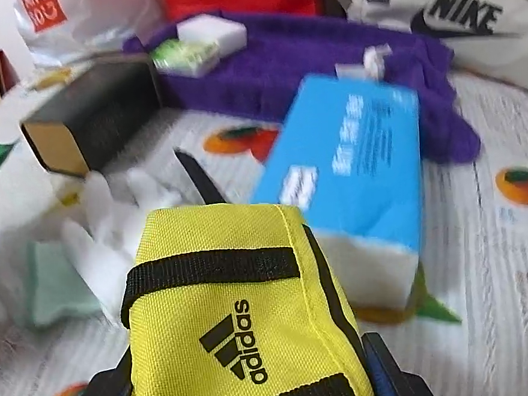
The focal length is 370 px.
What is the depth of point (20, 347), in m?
0.20
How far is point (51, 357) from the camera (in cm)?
19.3
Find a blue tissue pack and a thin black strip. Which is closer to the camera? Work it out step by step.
Blue tissue pack: at (348, 171), depth ≈ 18.4 cm
Thin black strip: at (200, 183), depth ≈ 27.6 cm
Compare the depths: 18.4 < 27.6
Closer: blue tissue pack
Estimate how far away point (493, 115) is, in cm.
31.4
